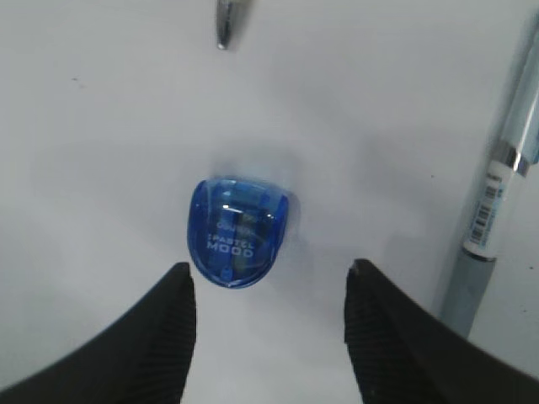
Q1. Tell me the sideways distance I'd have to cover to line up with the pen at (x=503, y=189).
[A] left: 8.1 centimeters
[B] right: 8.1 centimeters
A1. [B] right: 8.1 centimeters

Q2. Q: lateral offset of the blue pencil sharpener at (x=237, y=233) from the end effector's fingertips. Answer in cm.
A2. Left: 1.0 centimeters

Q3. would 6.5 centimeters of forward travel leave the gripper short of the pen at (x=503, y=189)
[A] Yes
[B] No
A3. [B] No

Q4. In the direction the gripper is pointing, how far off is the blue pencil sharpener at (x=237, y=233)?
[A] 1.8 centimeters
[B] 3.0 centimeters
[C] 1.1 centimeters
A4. [B] 3.0 centimeters

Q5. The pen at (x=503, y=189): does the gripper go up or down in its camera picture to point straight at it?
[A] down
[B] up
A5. [B] up

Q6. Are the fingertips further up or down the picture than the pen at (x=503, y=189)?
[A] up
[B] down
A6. [B] down

